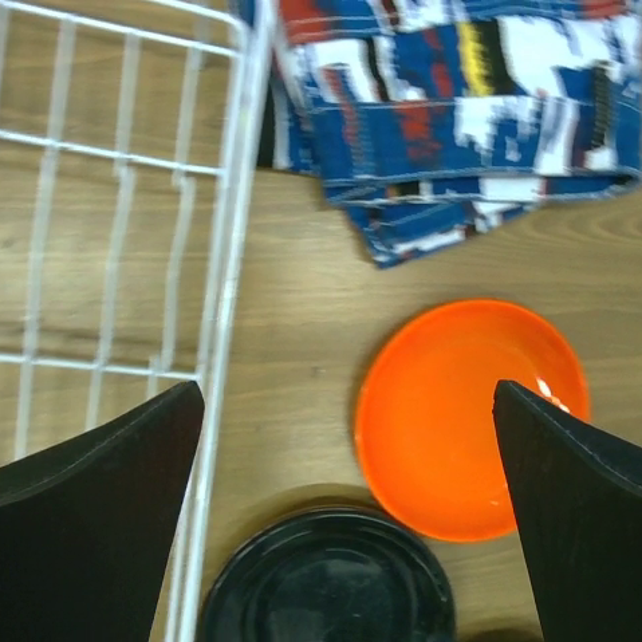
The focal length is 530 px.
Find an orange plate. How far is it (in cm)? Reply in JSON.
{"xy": [457, 414], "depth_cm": 33.1}
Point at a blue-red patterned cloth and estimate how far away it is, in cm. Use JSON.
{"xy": [457, 109], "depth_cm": 27.7}
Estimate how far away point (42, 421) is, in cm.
28.7
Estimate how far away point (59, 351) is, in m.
0.285
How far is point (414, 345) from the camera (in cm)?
31.7
